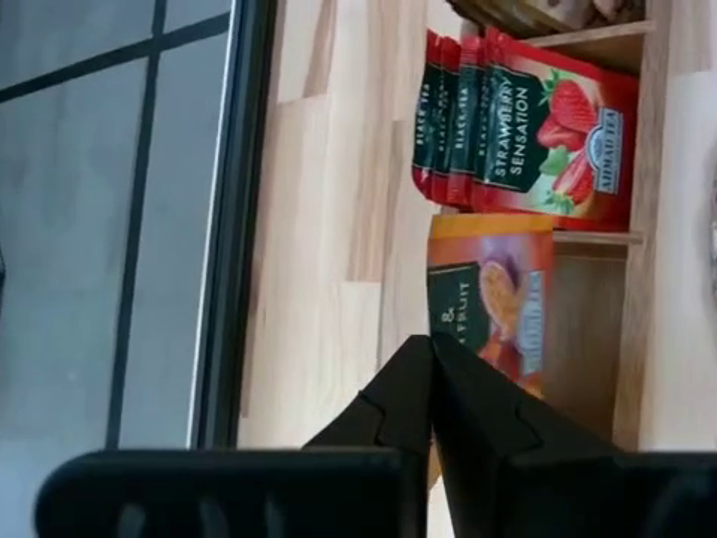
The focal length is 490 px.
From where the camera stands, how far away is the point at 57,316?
182.7 centimetres

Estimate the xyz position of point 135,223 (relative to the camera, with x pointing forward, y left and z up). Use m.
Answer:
(1.661, 0.742, 0.152)

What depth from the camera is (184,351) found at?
4.797ft

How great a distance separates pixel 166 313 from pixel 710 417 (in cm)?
153.1

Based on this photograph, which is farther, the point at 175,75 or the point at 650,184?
the point at 175,75

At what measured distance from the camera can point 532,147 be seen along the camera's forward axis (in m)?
0.168

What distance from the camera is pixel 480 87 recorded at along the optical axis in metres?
0.175

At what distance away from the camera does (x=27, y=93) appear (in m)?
2.179

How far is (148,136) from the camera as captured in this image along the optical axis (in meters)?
1.692

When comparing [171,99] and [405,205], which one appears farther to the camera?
[171,99]

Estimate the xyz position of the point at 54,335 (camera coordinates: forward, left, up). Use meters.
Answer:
(1.823, 1.106, -0.244)

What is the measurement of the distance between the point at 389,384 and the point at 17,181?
2513 millimetres

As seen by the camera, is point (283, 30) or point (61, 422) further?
point (61, 422)

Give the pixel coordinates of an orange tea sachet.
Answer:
(495, 299)

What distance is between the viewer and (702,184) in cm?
18.7

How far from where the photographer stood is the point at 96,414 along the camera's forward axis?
5.417 ft

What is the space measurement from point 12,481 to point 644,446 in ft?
7.497

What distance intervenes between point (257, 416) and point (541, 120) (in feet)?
0.741
